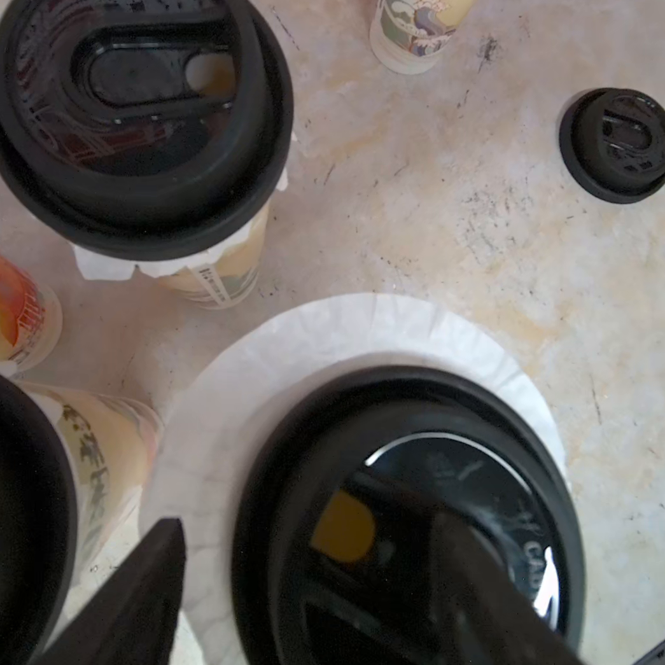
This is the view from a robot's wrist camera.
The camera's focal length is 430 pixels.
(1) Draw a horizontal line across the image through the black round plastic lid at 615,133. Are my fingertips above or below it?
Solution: below
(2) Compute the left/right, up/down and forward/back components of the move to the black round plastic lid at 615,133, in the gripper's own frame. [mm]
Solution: 235 mm to the right / 45 mm up / 281 mm forward
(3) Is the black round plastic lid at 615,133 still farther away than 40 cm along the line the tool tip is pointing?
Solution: no
